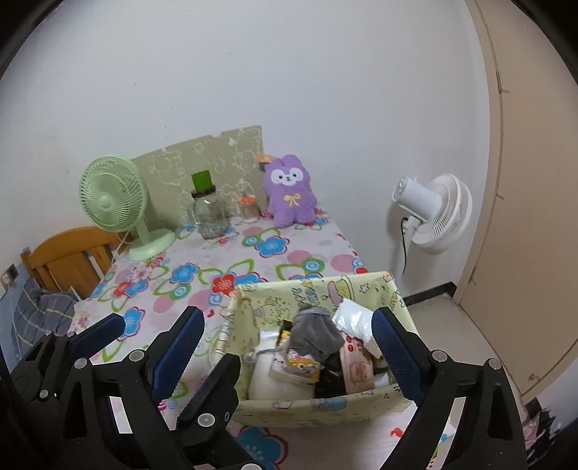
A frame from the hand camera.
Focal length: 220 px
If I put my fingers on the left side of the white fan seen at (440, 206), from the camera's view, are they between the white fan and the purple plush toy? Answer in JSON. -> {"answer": "yes"}
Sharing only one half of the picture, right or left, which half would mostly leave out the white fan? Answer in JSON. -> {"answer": "left"}
